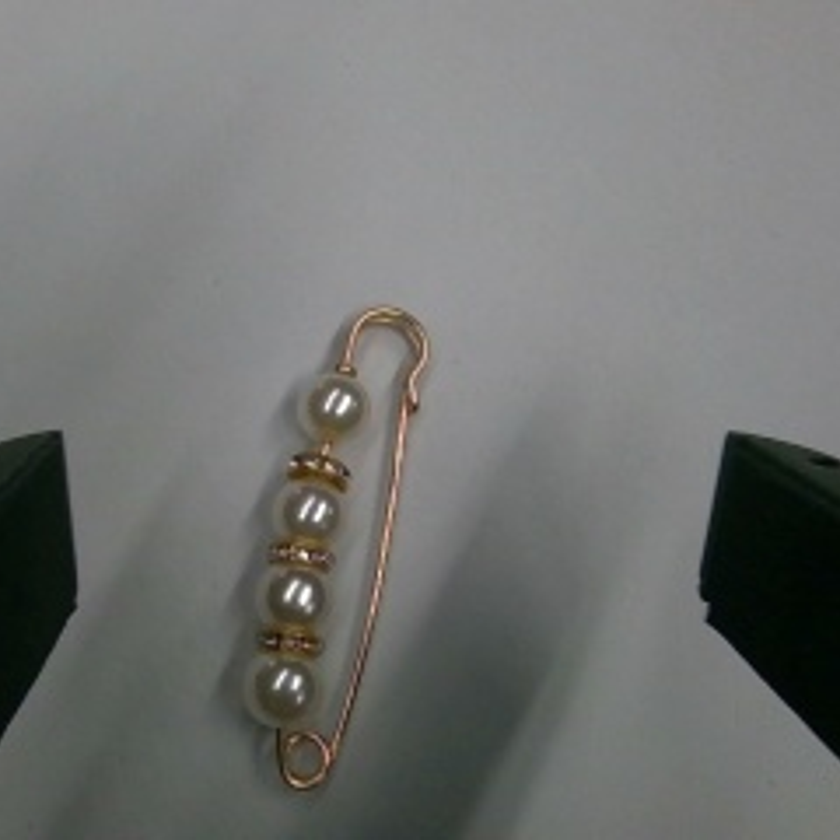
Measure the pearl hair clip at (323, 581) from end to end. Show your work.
Physical size ~ 7.8 cm
Opposite edges: (285, 783), (376, 309)
Apparent size = sqrt((376 - 285)**2 + (783 - 309)**2) = 483 px
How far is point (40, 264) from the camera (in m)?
0.130
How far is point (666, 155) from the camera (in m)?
0.150
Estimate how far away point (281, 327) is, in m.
0.132
